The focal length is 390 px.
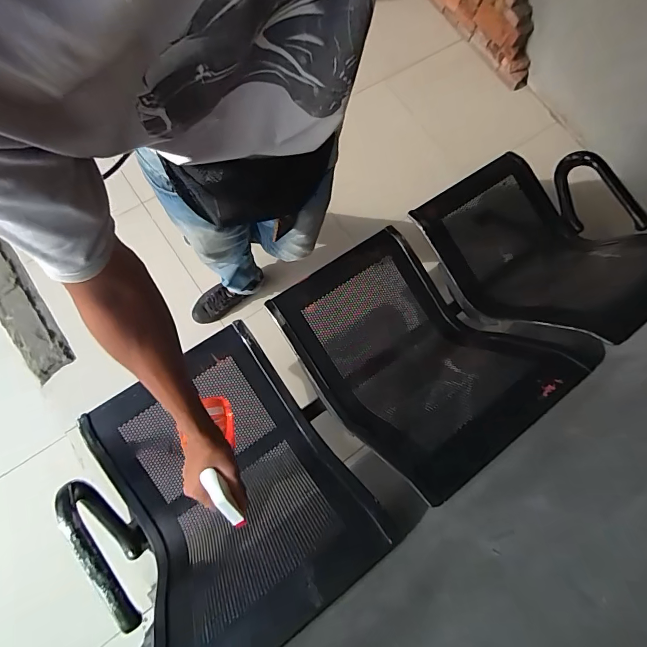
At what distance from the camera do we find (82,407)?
1258 mm

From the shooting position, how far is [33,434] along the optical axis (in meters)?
1.425

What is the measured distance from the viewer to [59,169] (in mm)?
256

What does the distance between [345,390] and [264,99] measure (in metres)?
0.773

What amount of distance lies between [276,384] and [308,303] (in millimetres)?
226

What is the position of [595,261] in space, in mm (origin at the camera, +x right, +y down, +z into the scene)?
(782, -181, 1151)

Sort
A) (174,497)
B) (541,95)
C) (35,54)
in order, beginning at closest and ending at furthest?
(35,54) < (174,497) < (541,95)

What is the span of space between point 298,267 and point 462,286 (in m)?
0.613

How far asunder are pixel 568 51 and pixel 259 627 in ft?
6.298

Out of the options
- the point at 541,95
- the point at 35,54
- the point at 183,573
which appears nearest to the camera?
the point at 35,54

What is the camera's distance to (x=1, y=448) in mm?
1364

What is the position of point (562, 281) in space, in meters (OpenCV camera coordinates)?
(0.741, -0.134, 1.240)

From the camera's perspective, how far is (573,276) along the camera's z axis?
1209 millimetres

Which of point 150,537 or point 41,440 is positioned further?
point 41,440

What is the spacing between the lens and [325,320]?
105.7 centimetres

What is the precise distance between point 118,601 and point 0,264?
1145 millimetres

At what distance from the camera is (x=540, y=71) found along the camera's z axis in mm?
1655

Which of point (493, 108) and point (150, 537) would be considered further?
point (493, 108)

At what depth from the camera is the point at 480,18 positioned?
167.3cm

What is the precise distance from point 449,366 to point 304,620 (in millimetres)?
621

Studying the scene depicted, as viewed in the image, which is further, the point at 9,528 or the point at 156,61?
the point at 9,528

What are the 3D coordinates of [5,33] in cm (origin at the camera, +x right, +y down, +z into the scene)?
(-15.0, -13.6, 17.2)

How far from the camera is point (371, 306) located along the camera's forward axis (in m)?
1.103
